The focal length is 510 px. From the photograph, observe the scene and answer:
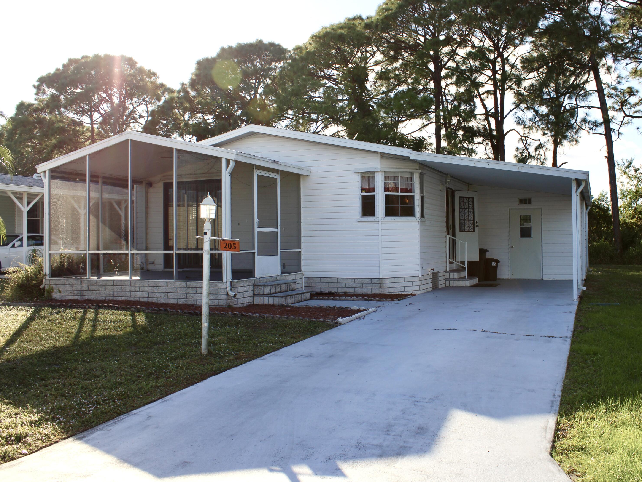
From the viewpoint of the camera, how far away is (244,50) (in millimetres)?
27236

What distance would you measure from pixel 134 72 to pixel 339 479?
3126 cm

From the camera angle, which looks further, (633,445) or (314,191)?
(314,191)

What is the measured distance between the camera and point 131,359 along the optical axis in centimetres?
572

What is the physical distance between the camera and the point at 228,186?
355 inches

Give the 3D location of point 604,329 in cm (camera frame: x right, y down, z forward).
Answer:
(388, 121, 690)

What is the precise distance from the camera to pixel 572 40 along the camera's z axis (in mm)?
18949

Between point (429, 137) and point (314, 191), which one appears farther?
point (429, 137)

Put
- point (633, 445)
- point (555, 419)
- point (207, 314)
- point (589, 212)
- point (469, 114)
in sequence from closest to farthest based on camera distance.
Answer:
1. point (633, 445)
2. point (555, 419)
3. point (207, 314)
4. point (469, 114)
5. point (589, 212)

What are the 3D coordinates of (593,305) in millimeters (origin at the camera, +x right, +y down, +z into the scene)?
(4956, 1181, 9201)

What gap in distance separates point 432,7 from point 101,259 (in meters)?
15.3

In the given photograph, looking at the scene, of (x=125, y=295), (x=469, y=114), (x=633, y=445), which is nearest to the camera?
(x=633, y=445)

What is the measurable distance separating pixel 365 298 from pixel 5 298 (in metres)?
7.70

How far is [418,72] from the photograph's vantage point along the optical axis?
19.6m

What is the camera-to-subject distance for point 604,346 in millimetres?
5827

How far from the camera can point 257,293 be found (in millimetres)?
9696

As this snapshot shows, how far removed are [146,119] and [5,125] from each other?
70.6ft

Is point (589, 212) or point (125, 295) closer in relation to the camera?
point (125, 295)

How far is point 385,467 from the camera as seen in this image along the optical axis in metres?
3.08

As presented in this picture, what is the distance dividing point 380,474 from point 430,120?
60.1ft

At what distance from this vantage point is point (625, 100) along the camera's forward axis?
855 inches

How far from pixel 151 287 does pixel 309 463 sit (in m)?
7.46

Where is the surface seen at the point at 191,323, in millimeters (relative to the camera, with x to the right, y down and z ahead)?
(-1993, 1261, 7763)
